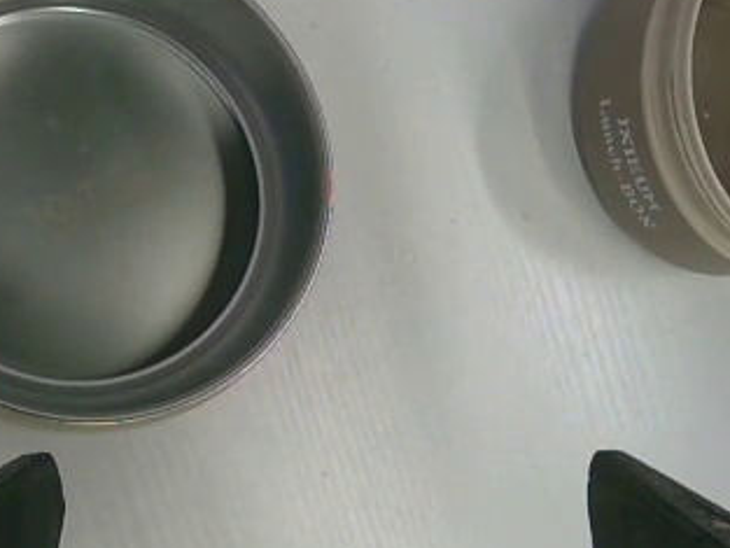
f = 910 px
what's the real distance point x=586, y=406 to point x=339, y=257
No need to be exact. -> Approx. 4 inches.
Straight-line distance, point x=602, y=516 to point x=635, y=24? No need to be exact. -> Approx. 7 inches.
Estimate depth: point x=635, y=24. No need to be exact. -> Approx. 11 inches.
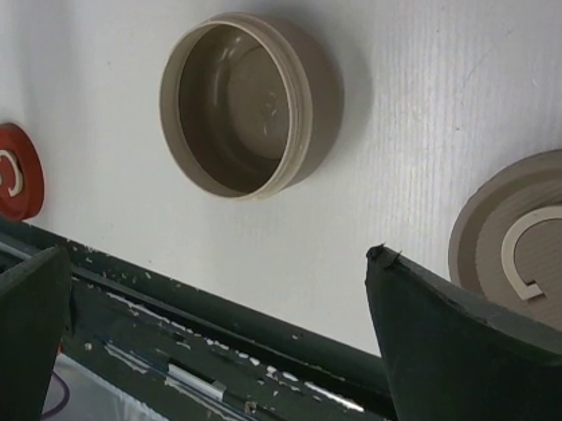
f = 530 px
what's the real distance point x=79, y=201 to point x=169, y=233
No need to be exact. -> Approx. 5 inches.
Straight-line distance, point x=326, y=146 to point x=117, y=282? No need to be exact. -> Approx. 13 inches.
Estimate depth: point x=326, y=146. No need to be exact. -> Approx. 13 inches.
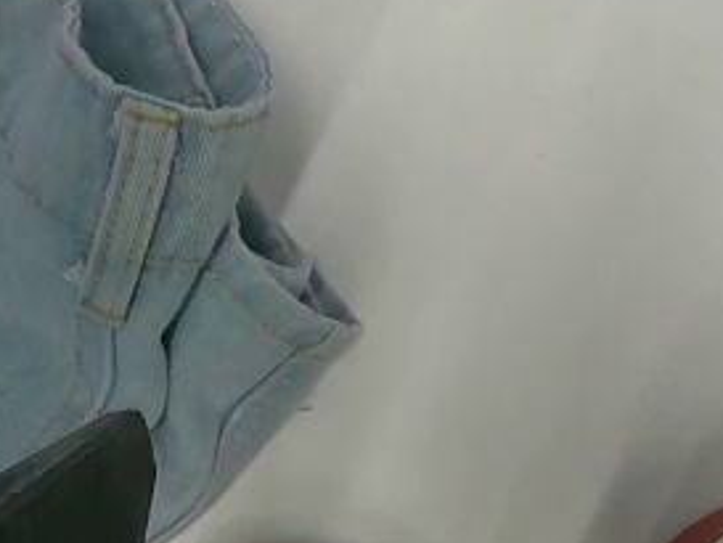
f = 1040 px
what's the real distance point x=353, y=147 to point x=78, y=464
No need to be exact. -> Approx. 8 inches.
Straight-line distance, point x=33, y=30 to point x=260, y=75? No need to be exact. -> Approx. 2 inches.
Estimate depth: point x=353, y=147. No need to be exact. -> Approx. 12 inches.
